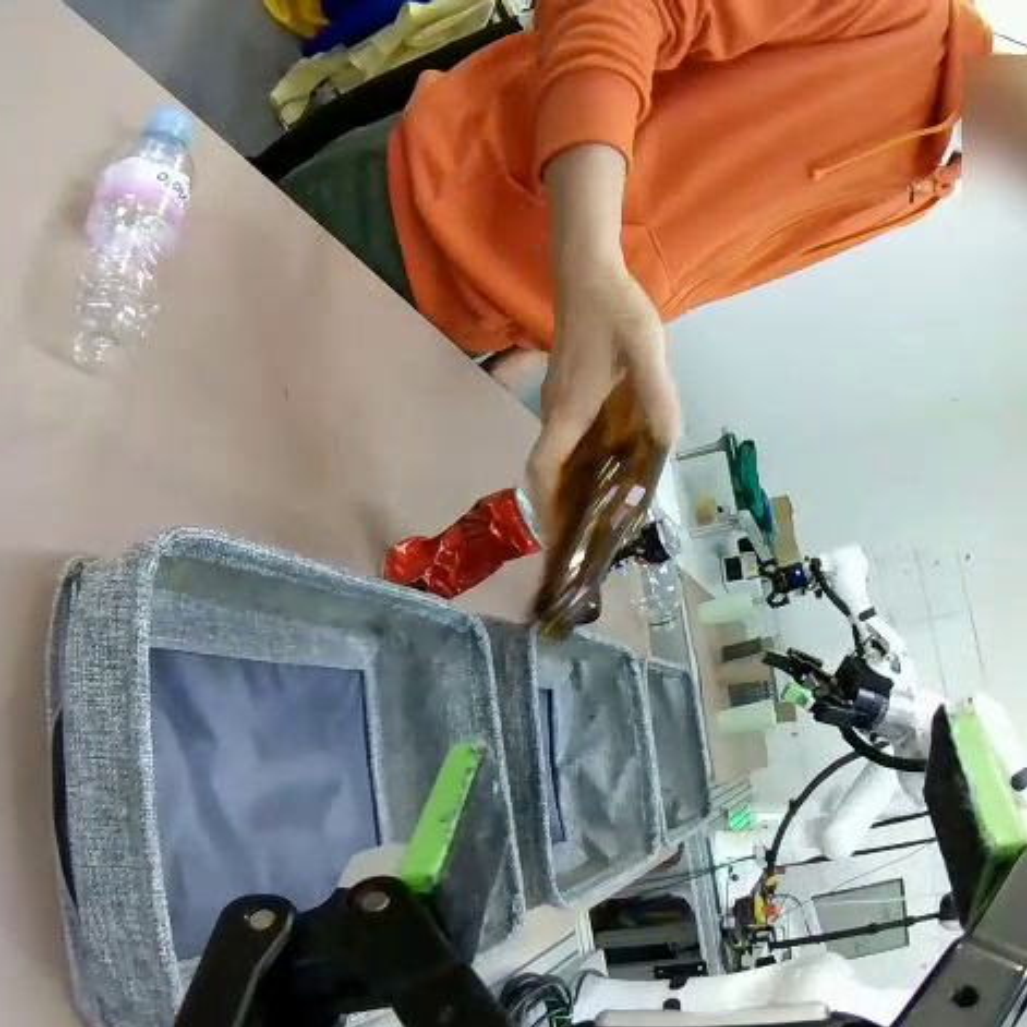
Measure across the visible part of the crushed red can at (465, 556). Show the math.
Real span ≈ 4.7 cm
Opposite edges: (449, 525), (478, 581)
Span in pixels = √((478 − 449)² + (581 − 525)²) = 63 px
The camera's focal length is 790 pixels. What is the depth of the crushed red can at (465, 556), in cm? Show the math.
Depth = focal length × real span / span in pixels = 790 × 4.7 / 63 = 58.9 cm
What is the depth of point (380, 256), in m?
0.75
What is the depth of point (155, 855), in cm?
24.0
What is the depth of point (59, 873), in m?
0.27
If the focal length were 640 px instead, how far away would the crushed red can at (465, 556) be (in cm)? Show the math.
Depth = focal length × real span / span in pixels = 640 × 4.7 / 63 = 47.7 cm
